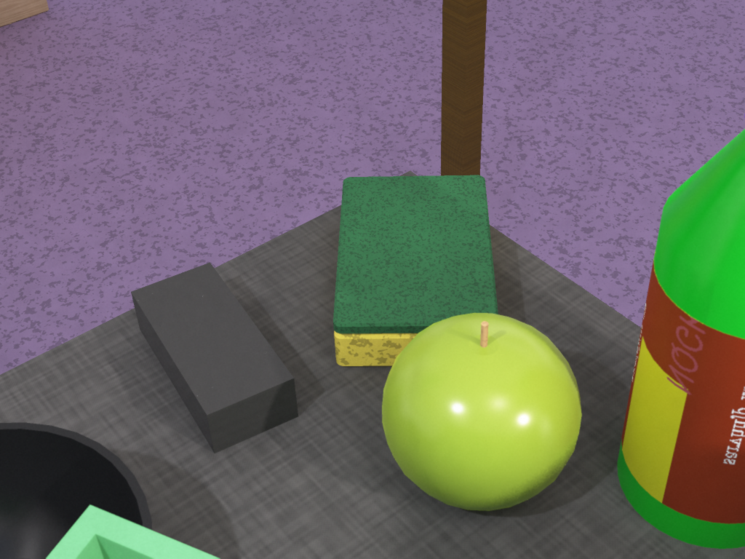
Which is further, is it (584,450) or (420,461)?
(584,450)

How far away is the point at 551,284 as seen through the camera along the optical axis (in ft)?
1.648

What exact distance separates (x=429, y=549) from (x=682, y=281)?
0.455 feet

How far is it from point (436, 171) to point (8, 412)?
152.2 cm

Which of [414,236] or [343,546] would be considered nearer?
[343,546]

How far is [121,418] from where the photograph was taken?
1.470ft

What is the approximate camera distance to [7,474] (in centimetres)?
39.1

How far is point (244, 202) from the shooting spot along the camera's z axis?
1879mm

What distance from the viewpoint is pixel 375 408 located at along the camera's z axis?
1.469ft

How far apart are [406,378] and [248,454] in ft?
0.282

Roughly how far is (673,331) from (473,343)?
0.229 feet

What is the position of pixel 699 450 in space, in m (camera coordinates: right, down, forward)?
(0.109, 0.057, 0.362)

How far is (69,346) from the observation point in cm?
48.1

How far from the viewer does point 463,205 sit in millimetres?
507

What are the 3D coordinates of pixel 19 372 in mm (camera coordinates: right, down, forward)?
(-154, 40, 470)

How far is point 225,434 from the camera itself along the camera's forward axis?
429 mm

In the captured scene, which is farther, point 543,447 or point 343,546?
point 343,546
